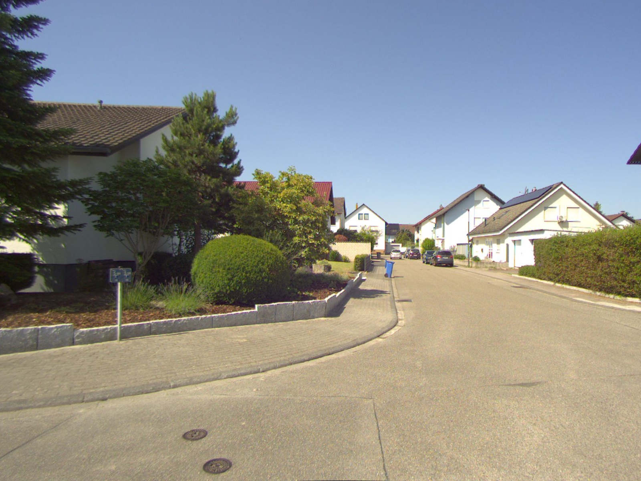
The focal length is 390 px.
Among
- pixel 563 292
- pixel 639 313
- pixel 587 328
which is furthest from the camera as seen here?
pixel 563 292

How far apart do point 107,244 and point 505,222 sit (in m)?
32.9

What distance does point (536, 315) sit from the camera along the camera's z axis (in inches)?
349

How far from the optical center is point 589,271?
1379cm

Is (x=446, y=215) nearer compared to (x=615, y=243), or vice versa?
(x=615, y=243)

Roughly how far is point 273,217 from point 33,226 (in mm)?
6178

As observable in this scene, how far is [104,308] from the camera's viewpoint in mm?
7447

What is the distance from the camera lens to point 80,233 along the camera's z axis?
1207 centimetres

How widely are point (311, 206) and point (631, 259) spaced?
1022cm

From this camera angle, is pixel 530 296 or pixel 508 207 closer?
pixel 530 296

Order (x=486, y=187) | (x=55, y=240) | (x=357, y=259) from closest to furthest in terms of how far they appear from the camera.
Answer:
(x=55, y=240) → (x=357, y=259) → (x=486, y=187)

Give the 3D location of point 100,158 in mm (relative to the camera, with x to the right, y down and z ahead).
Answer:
(-7044, -2513, 13172)

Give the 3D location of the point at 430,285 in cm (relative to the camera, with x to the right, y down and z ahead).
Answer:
(452, 177, 1595)

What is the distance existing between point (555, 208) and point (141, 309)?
37965 mm

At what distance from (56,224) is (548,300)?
47.6 feet

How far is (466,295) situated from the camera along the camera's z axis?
41.6ft

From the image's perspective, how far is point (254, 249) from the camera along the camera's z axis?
873 centimetres

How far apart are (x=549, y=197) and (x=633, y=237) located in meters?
27.0

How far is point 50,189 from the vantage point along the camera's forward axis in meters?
8.63

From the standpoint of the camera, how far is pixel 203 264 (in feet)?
27.6

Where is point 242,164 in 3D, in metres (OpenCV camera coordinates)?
(-2.59, -2.41, 13.31)

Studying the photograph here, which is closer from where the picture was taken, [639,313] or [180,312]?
[180,312]

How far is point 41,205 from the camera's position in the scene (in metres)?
8.57
